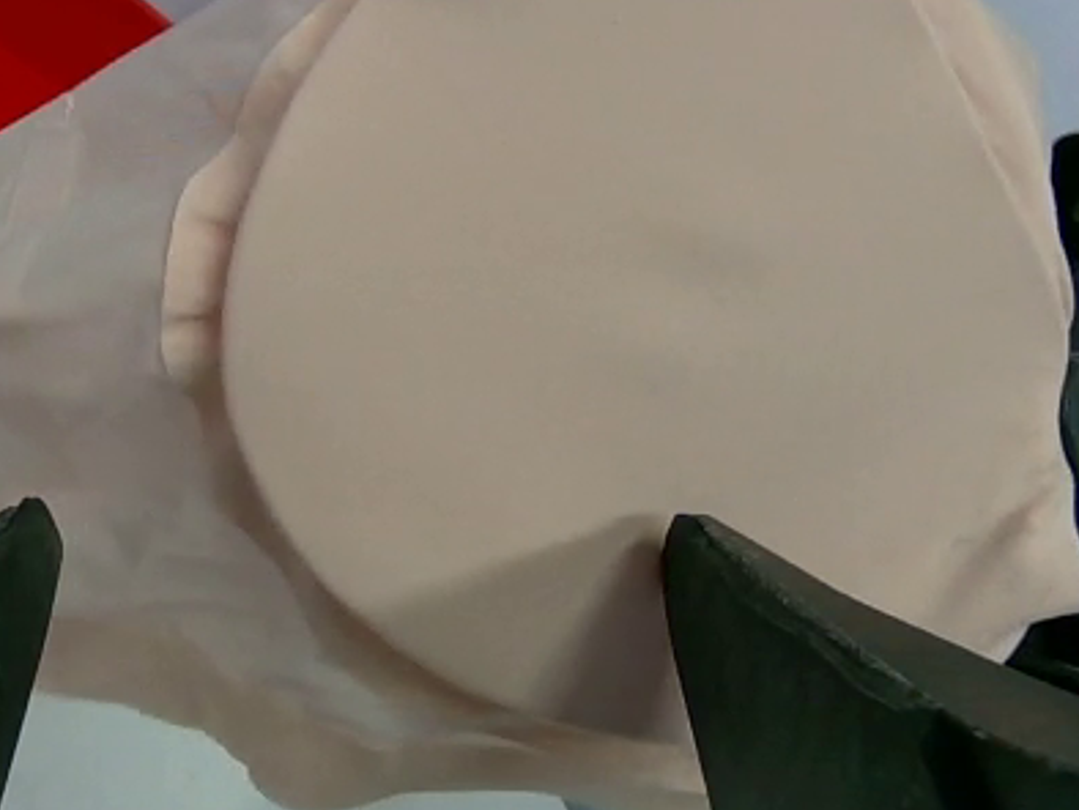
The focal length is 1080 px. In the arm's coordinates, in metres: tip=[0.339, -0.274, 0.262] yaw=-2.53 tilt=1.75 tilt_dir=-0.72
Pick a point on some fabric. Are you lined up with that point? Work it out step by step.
Fabric: pixel (343, 663)
Where the gripper would land if it went straight down: (356, 531)
Offset right in the image ≈ 0.012 m
Offset up in the image ≈ -0.009 m
Image right, in the arm's axes = (cos(yaw), sin(yaw)) = (cos(-2.53), sin(-2.53)) = (-0.819, -0.574)
Image up, in the arm's axes = (-sin(yaw), cos(yaw)) = (0.574, -0.819)
Move = offset right × image right + offset up × image up = 0.012 × (-0.819, -0.574) + (-0.009) × (0.574, -0.819) = (-0.015, 0.000) m
Goal = tip + move = (0.339, -0.274) + (-0.015, 0.000) = (0.324, -0.274) m
Length of the move = √((-0.015)² + 0.000²) = 0.015 m
Lined up (within 0.02 m)? 0.015 < 0.02, so yes
